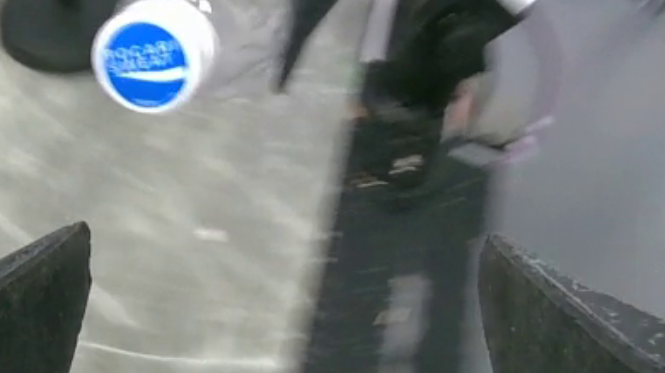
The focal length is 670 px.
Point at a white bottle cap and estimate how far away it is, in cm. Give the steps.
Pixel: (152, 53)
Opposite edges: (112, 96), (198, 9)
Size in the image = sqrt((198 - 112)^2 + (96 - 9)^2) = 122 px
Actual size: about 3.5 cm
Depth = focal length * actual size / size in the image = 670 * 3.5 / 122 = 19.2 cm
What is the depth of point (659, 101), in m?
0.62
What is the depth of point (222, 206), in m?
0.46
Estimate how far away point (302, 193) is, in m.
0.48
